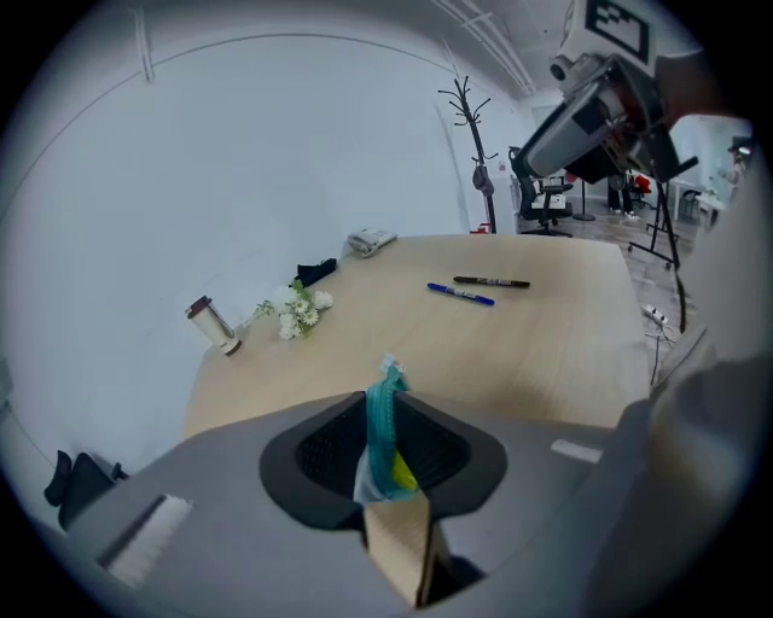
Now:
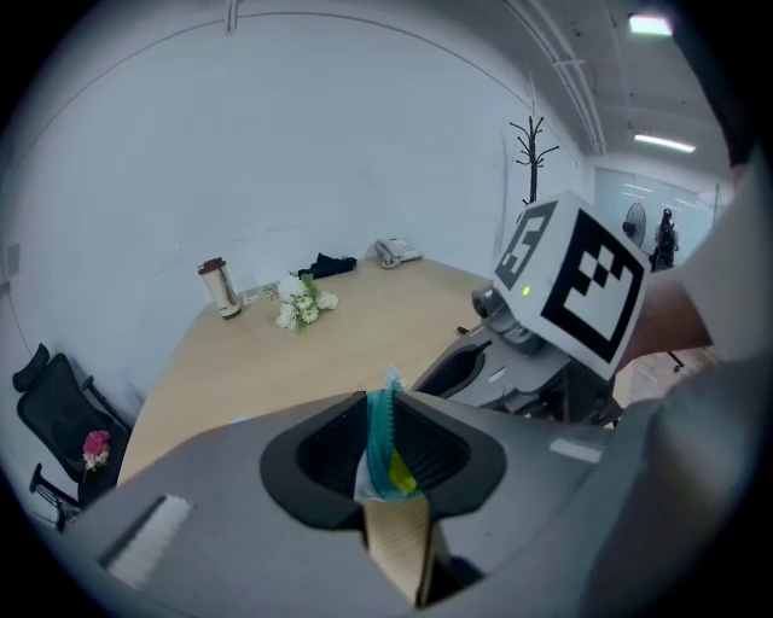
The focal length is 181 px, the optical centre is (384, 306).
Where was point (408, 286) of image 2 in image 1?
[393, 264]
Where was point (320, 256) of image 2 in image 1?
[300, 267]
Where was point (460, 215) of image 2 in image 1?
[418, 190]
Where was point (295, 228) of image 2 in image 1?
[267, 249]
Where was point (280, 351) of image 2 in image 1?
[293, 360]
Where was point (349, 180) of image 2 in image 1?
[304, 187]
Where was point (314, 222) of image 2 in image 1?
[283, 237]
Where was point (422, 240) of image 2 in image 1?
[388, 224]
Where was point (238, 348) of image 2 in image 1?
[250, 374]
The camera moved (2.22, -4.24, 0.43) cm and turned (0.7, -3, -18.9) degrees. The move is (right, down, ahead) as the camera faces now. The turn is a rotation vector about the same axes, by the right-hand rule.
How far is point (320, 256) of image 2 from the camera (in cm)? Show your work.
Same point in image 1: (300, 267)
Lens distortion: small
Without the rotation = (300, 267) rotated by (-0.7, 3, 18.9) degrees = (328, 247)
Parallax in y = 247 - 256 = -9 px, too small to triangulate
Estimated depth ~ 77.8 cm
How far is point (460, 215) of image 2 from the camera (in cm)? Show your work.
Same point in image 1: (418, 190)
Lens distortion: too large to triangulate
Estimated depth ~ 108.5 cm
